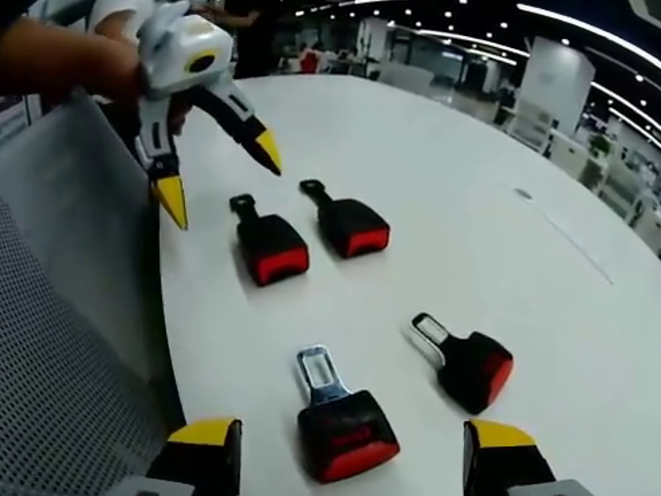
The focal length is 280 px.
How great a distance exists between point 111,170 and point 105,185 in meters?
0.033

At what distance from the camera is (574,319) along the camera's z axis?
0.239m

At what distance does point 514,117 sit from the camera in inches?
101.08

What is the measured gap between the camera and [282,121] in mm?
636

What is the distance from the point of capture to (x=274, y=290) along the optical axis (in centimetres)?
24.0

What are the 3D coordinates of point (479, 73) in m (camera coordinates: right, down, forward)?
(2.488, -3.146, 3.762)

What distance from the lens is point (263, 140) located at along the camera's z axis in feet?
0.788

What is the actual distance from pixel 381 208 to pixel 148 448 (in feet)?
1.135

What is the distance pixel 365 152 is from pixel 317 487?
504 mm

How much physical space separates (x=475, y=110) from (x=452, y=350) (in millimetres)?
5068

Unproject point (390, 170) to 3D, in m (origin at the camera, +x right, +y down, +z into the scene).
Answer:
(0.097, -0.128, 0.449)

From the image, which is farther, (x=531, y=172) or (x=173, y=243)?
(x=531, y=172)

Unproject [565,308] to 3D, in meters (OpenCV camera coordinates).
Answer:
(0.282, 0.063, 0.251)

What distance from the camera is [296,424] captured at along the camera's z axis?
0.509 feet

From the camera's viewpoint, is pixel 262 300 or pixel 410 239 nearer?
pixel 262 300

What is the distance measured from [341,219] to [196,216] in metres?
0.176

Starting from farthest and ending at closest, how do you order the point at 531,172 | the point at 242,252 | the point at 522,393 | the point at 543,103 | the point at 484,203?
the point at 543,103 → the point at 531,172 → the point at 484,203 → the point at 242,252 → the point at 522,393

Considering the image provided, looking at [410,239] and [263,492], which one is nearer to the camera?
[263,492]

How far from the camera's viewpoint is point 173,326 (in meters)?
0.201

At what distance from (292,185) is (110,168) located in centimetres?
25.1

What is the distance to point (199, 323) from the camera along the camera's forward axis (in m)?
0.206

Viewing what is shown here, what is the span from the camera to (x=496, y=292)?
0.260 metres

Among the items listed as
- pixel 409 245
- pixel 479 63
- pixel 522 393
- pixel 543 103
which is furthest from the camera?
pixel 479 63
